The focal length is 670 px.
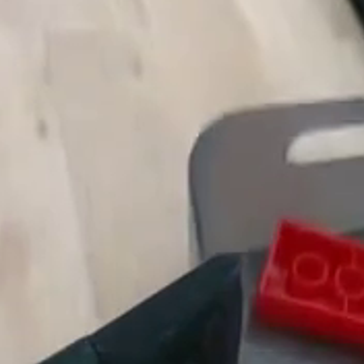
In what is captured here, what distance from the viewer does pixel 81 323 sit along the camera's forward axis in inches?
9.72

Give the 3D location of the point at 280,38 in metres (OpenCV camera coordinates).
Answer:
(0.050, -0.072, 0.334)

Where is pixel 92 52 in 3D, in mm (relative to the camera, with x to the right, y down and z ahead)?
(-38, -58, 315)

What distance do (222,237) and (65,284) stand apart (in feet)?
0.252

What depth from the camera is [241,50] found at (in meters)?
0.325

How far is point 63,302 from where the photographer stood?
0.251 metres

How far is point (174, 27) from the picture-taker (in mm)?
328

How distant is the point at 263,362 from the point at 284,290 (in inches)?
0.99

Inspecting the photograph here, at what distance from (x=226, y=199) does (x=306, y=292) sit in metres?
0.053

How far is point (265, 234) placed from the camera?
22.4 cm

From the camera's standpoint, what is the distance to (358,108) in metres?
0.209

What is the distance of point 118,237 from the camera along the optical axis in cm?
26.6

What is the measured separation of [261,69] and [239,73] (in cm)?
1.2

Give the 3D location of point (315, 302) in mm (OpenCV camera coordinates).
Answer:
(47, 42, 231)

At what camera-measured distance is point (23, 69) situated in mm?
306

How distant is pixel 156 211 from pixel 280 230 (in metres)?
0.060

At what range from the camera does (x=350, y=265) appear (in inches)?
9.34
